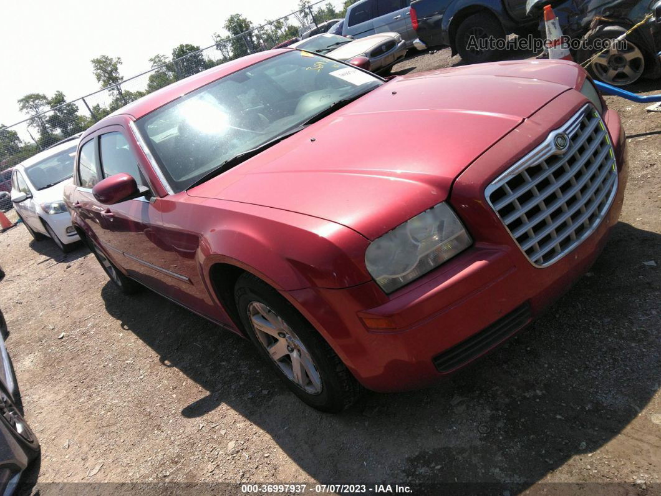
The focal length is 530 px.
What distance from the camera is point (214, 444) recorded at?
9.46 feet

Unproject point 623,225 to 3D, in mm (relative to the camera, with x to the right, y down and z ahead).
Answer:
(1831, -140, 3281)

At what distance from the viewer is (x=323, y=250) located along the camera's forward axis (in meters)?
1.98

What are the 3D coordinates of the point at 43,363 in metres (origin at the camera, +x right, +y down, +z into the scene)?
(-2.65, 1.07, 4.87)

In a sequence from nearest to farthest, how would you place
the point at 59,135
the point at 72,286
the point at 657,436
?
the point at 657,436
the point at 72,286
the point at 59,135

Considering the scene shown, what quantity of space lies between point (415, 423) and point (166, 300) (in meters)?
3.42

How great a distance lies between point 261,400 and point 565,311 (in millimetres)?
1758

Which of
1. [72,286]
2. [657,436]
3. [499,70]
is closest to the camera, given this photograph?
[657,436]

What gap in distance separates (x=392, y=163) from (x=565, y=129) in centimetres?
76

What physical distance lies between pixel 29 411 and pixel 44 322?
2092mm

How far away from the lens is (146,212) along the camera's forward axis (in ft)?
10.8

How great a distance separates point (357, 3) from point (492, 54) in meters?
7.21

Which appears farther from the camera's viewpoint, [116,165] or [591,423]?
[116,165]

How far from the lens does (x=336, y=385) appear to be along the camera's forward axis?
2408 millimetres

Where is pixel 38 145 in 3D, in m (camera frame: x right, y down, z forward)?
(-9.85, -3.45, 17.77)

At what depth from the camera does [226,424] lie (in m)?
3.00

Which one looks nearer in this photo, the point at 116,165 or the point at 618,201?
the point at 618,201

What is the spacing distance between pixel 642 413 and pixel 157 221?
8.66 ft

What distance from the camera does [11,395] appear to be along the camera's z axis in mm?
3762

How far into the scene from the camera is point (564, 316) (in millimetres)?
2721

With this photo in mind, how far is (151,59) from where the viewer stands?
58219mm

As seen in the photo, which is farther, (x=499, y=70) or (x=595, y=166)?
(x=499, y=70)

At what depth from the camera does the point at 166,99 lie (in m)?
3.54
